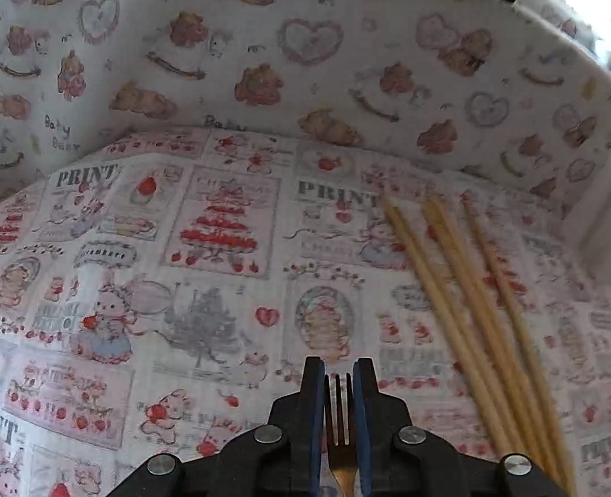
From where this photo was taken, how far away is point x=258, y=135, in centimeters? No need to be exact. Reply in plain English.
From the lens, point x=258, y=135 is about 23 centimeters away.
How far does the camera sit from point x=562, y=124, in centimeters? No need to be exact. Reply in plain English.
Point x=562, y=124 has a depth from the camera of 21 centimeters.
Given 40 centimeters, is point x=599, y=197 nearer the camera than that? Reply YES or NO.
YES
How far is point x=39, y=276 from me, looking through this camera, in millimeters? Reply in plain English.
Point x=39, y=276 lies at roughly 148 millimeters from the camera.
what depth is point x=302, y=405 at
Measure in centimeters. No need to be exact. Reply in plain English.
Seen from the camera, point x=302, y=405 lies at a depth of 9 centimeters.
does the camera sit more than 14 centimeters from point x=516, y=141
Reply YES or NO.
YES
